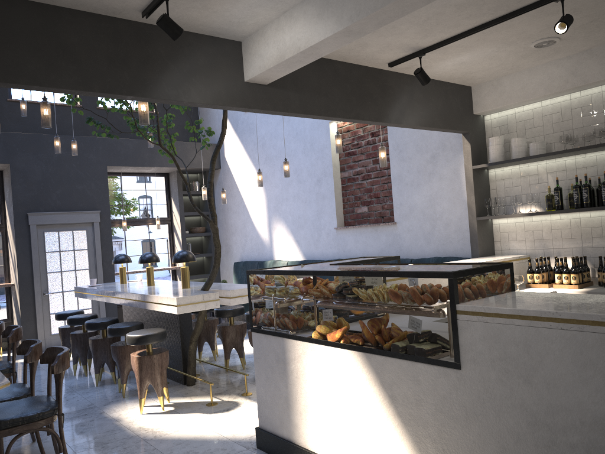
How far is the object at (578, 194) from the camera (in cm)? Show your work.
Opposite edges: (576, 175), (577, 208)
True span ≈ 30.8 cm
Span in the image = √((577 − 576)² + (208 − 175)²) = 33 px
Focal length ≈ 520 px
Depth = focal length × true span ÷ span in the image = 520 × 30.8 ÷ 33 = 485.3 cm
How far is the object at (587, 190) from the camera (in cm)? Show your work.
Opposite edges: (586, 173), (589, 207)
True span ≈ 31.2 cm
Span in the image = √((589 − 586)² + (207 − 173)²) = 34 px
Depth = focal length × true span ÷ span in the image = 520 × 31.2 ÷ 34 = 477.2 cm
